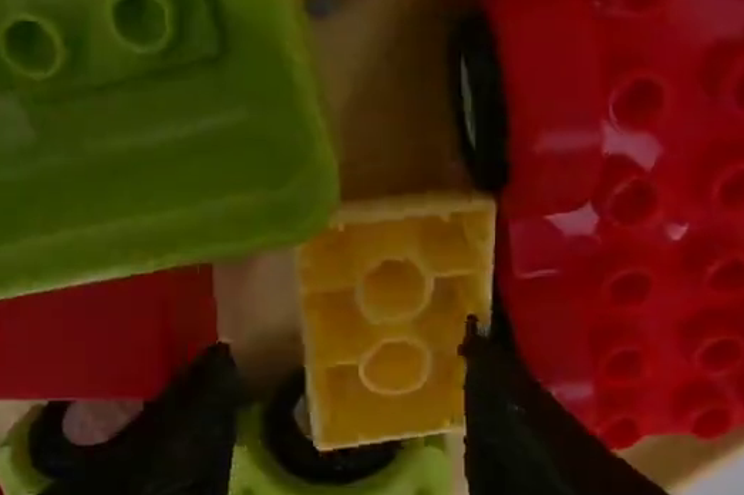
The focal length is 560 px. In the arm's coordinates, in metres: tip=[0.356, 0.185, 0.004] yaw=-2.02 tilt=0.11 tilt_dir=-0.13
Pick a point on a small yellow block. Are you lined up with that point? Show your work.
Small yellow block: at (394, 370)
Spot straight below the gripper: (350, 369)
Offset right in the picture ≈ 0.008 m
Offset up in the picture ≈ 0.000 m
Picture right, in the arm's axes = (cos(yaw), sin(yaw)) = (cos(-2.02), sin(-2.02)) = (-0.434, -0.901)
Picture up, in the arm's axes = (-sin(yaw), cos(yaw)) = (0.901, -0.434)
Move = offset right × picture right + offset up × picture up = 0.008 × (-0.434, -0.901) + 0.000 × (0.901, -0.434) = (-0.003, -0.007) m
Target = tip + move = (0.356, 0.185) + (-0.003, -0.007) = (0.353, 0.178) m
Length of the move = √((-0.003)² + (-0.007)²) = 0.008 m
Lined up (within 0.02 m)? 0.008 < 0.02, so yes
